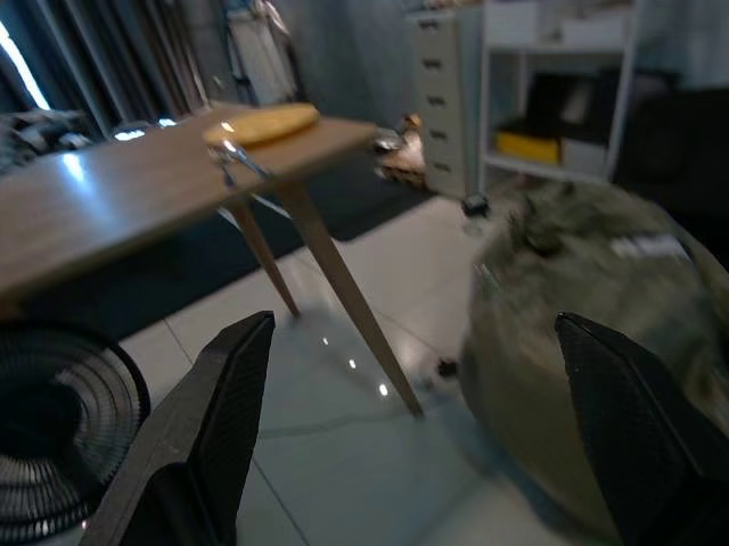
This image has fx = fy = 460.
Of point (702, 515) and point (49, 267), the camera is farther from point (49, 267).
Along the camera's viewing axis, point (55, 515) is 69.9 cm out.
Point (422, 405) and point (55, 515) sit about 75.9 cm from each other.
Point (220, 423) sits 7.6 cm from the camera.
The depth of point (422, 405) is 114.7 cm.
